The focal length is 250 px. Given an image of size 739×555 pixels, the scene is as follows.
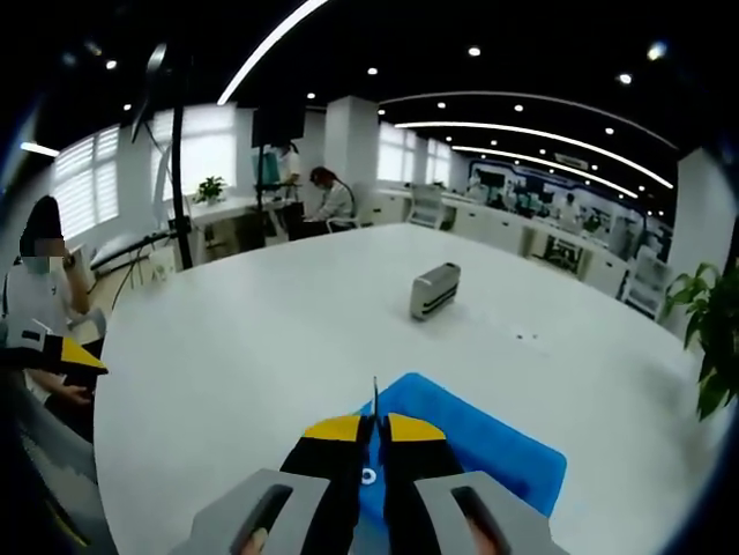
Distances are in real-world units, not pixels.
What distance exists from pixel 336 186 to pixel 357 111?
2.387 meters

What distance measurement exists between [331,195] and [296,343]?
2016 millimetres

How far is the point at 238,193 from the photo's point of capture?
3582 millimetres

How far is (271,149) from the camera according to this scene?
5.256ft

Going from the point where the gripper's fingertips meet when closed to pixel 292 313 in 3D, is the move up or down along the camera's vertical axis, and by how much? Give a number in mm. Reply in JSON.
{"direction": "up", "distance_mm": 33}

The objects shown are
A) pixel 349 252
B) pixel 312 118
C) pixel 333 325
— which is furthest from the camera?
pixel 312 118

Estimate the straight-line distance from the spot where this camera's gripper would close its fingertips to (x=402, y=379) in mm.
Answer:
77

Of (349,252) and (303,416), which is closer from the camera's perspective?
(303,416)

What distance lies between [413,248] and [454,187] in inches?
227.69

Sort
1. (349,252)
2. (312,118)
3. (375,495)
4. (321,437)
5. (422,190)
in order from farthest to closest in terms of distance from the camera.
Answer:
(312,118) → (422,190) → (349,252) → (375,495) → (321,437)

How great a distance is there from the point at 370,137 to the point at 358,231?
375.2cm

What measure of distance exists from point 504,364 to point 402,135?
19.440 feet

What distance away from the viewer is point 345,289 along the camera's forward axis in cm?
46.0

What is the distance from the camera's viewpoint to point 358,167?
3.755 meters

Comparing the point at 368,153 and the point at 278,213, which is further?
the point at 368,153

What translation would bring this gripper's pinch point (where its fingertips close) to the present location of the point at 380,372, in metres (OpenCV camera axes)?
(0.005, 0.029, 0.152)

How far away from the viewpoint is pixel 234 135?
3.052m

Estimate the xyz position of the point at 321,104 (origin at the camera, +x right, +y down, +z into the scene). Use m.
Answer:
(-0.966, -3.615, 3.508)

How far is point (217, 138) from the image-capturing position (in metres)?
2.859

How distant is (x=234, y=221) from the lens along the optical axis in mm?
2278

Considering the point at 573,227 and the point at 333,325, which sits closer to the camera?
the point at 333,325

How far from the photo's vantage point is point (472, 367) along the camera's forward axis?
0.946 feet

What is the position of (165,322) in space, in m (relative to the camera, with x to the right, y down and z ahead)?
(-0.363, 0.046, 0.312)

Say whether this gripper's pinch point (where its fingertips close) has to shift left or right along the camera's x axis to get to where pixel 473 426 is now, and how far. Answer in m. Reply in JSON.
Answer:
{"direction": "right", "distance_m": 0.080}

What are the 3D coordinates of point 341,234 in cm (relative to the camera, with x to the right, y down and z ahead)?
(-11.1, -21.8, 84.2)

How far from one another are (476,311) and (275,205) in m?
2.013

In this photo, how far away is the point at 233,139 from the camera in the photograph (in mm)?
3071
